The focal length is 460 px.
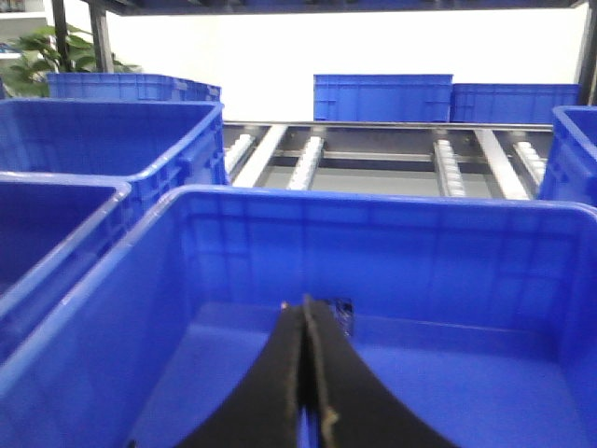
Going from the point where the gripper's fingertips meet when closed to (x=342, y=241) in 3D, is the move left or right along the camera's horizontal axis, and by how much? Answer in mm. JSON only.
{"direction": "right", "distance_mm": 48}

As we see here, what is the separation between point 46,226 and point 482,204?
1.622ft

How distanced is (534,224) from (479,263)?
66 millimetres

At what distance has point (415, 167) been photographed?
110.9cm

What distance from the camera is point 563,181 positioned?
63.3 cm

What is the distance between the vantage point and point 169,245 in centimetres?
47.3

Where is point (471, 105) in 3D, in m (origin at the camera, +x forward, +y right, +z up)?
(1.725, 0.656, 0.404)

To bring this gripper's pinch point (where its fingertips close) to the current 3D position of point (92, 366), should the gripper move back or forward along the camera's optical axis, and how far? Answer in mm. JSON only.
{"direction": "forward", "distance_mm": 237}

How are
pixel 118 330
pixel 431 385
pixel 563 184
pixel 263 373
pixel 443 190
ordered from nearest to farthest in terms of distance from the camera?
pixel 263 373, pixel 118 330, pixel 431 385, pixel 563 184, pixel 443 190

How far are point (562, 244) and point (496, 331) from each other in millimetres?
124

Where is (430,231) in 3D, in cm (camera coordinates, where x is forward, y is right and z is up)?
(47.1, 13.8, -1.8)

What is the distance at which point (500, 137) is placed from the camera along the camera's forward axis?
1.070 meters

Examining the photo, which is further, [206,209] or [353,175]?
[353,175]

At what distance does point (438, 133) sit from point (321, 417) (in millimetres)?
1112

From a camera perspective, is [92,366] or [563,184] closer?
[92,366]

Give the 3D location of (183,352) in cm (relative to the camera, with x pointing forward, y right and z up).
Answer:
(50.3, -12.3, -15.1)

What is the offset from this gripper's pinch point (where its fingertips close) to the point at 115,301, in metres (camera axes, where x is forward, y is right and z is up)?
(0.262, -0.151, -0.040)

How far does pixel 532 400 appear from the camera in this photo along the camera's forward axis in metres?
0.439

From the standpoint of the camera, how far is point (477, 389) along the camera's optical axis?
453 mm

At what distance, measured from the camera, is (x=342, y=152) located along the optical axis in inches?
45.45

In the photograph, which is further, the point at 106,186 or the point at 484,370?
the point at 106,186

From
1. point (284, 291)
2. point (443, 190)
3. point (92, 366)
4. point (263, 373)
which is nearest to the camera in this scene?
point (263, 373)

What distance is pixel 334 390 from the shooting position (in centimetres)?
7.6

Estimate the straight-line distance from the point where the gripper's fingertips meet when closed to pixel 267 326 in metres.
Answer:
0.432

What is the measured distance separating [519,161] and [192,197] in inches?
30.99

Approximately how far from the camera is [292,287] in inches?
21.12

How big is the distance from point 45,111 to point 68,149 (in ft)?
0.255
